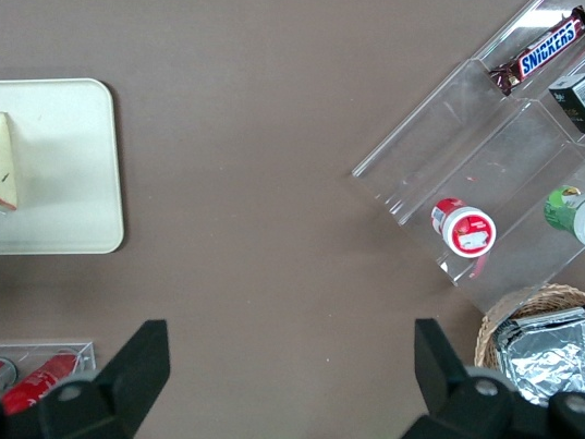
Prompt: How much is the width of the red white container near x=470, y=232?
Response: 4.6 cm

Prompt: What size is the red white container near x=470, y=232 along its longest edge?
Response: 7.3 cm

